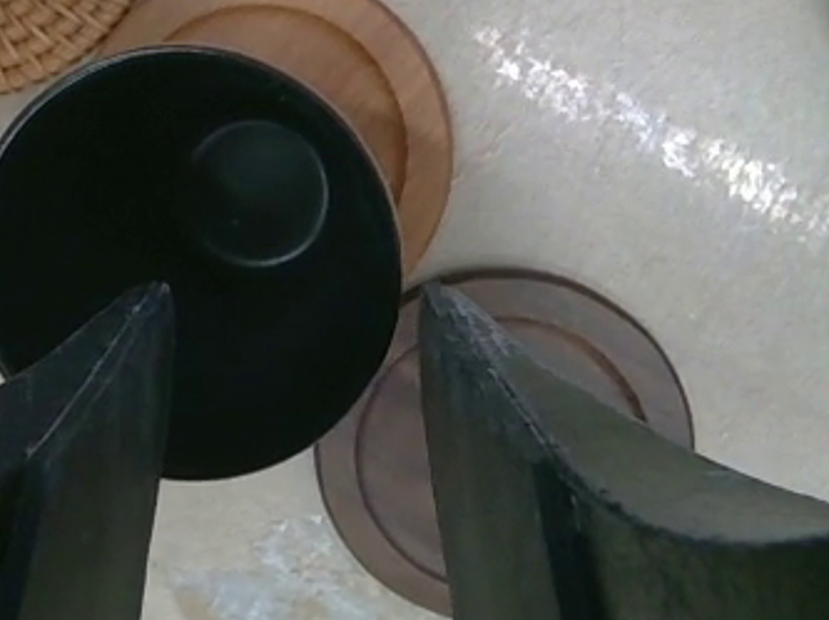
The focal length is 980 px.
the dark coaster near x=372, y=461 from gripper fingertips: 10 cm.
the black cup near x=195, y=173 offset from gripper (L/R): 2 cm to the left.
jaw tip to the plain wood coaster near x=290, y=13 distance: 10 cm.
